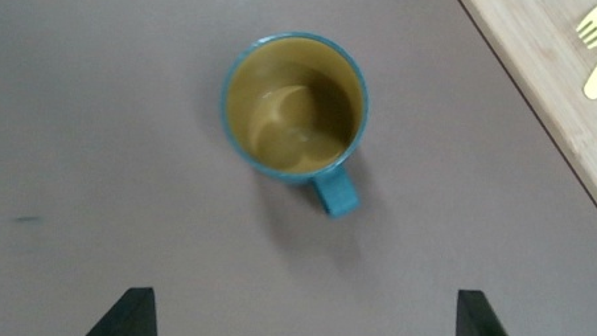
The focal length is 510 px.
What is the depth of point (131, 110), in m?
0.376
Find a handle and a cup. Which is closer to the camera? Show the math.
Handle: pixel (336, 189), depth ≈ 29.8 cm
Cup: pixel (295, 106), depth ≈ 38.1 cm
Depths: 29.8 < 38.1
Answer: handle
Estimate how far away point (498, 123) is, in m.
0.388
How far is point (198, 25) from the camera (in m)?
0.392
